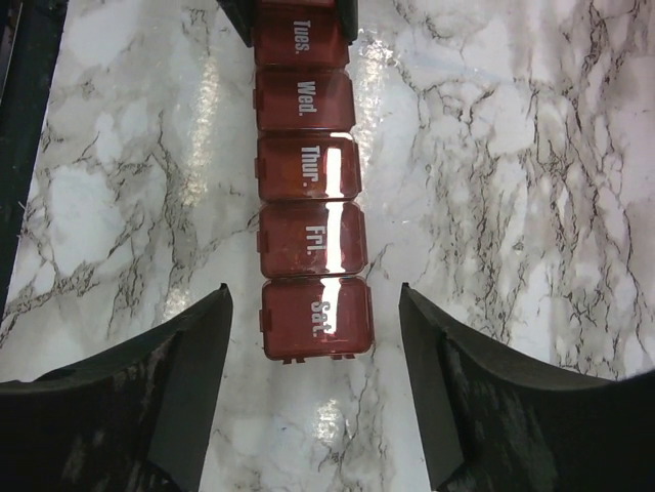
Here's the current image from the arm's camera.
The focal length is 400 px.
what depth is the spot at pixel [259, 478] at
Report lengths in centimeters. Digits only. 22
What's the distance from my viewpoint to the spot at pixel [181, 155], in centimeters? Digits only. 22
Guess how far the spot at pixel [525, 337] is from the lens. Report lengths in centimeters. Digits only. 23
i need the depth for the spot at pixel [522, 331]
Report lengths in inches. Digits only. 9
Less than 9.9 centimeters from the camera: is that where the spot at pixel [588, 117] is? no
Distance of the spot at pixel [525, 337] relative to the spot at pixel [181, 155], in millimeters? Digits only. 221
